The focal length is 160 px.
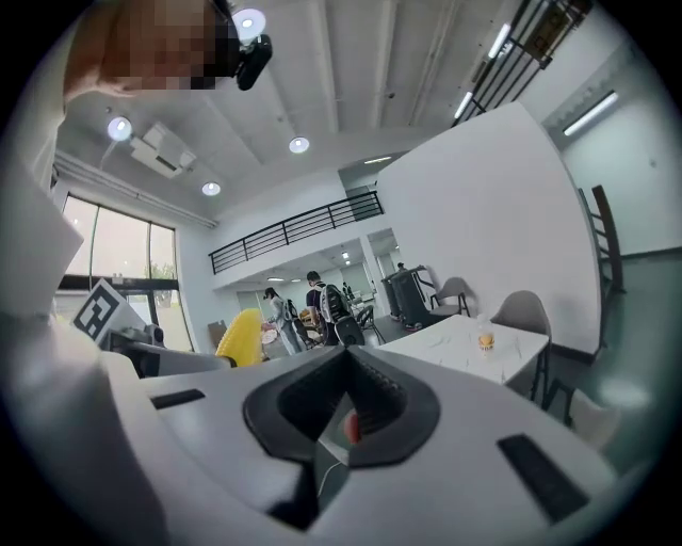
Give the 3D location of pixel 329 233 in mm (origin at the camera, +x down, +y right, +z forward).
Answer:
(-1043, -431, 4554)

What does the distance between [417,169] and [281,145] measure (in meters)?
4.65

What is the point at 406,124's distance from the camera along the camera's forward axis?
4.55 m

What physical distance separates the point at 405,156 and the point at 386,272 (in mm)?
7589

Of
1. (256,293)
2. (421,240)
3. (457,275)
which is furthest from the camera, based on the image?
(256,293)

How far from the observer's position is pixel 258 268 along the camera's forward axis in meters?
4.63

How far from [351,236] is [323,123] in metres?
3.89

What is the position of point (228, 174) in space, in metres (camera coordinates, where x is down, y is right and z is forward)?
(-3.341, -4.088, 4.477)

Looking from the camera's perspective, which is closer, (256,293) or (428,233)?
(428,233)

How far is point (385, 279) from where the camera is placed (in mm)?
3764

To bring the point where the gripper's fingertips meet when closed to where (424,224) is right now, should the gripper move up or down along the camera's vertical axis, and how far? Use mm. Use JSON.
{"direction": "up", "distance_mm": 844}

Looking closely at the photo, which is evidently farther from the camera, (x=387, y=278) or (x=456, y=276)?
(x=387, y=278)

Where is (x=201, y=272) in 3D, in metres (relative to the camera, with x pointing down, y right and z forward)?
(0.107, -4.836, 4.424)

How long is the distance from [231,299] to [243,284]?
2.593 feet

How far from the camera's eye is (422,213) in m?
2.56

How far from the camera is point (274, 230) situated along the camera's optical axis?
476.4 centimetres

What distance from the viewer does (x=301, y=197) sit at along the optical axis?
480.4 cm

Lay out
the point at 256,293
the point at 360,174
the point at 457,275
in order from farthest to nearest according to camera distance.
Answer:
1. the point at 256,293
2. the point at 360,174
3. the point at 457,275

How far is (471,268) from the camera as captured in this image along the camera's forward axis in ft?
5.86

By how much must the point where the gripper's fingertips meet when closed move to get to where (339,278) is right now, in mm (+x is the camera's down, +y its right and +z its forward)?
(415, -260, 7792)

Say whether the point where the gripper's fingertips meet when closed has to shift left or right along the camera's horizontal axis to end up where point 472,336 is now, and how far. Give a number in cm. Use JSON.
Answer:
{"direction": "right", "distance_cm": 67.7}

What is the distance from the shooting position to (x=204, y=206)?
489.0cm

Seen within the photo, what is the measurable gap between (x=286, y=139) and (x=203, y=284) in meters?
5.48

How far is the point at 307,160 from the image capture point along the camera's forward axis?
475.0 cm

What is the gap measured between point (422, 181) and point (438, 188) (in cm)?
39.2

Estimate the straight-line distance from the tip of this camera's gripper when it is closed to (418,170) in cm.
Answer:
286.5

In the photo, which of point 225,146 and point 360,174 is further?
point 360,174
